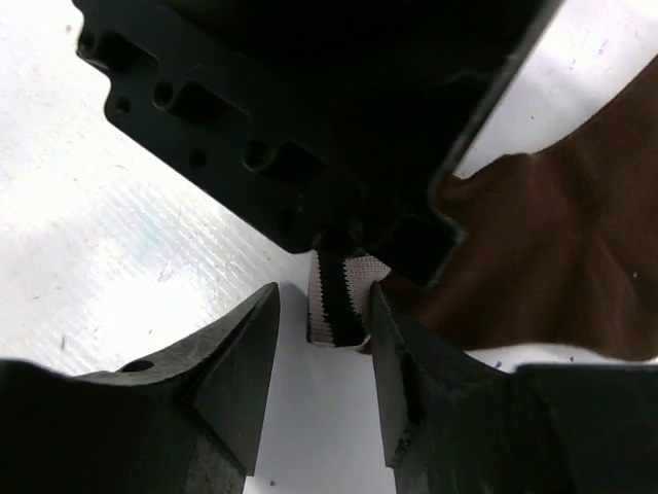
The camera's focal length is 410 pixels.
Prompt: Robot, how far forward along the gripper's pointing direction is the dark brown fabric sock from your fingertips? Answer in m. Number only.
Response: 0.019

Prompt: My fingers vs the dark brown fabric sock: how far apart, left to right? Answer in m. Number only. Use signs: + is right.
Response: +0.095

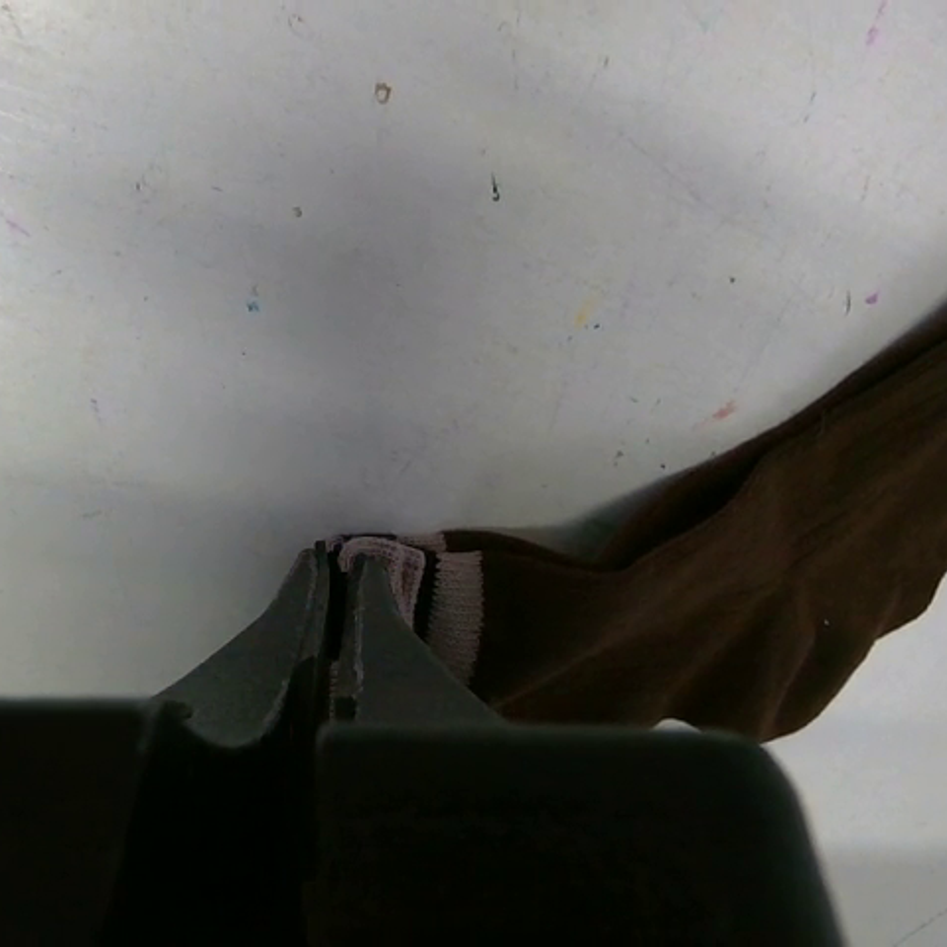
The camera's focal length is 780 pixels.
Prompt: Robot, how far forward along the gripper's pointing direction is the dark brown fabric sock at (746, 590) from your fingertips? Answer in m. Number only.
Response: 0.021

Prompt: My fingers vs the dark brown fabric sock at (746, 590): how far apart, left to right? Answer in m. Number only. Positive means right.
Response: +0.098

